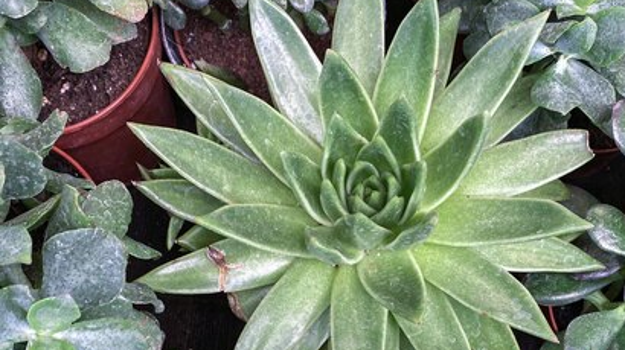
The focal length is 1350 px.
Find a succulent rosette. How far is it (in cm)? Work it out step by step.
Pixel: (368, 204)
Opposite edges: (139, 136), (596, 264)
Span in the image = sqrt((596 - 139)^2 + (264 - 136)^2) = 475 px
Physical span: about 16.4 cm
Depth = focal length * physical span / span in the image = 1350 * 16.4 / 475 = 46.6 cm
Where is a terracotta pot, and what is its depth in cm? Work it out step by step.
Pixel: (112, 122)
Opposite edges: (90, 174), (157, 19)
Span in the image = sqrt((157 - 90)^2 + (174 - 19)^2) = 169 px
Physical span: about 7.0 cm
Depth = focal length * physical span / span in the image = 1350 * 7.0 / 169 = 55.9 cm
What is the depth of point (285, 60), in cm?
47.1
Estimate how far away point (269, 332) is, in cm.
46.2
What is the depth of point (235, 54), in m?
0.571
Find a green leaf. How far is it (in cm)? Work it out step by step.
Pixel: (215, 168)
Opposite edges: (131, 128), (294, 204)
Span in the image = sqrt((294 - 131)^2 + (204 - 128)^2) = 180 px
Physical span: about 6.3 cm
Depth = focal length * physical span / span in the image = 1350 * 6.3 / 180 = 47.2 cm
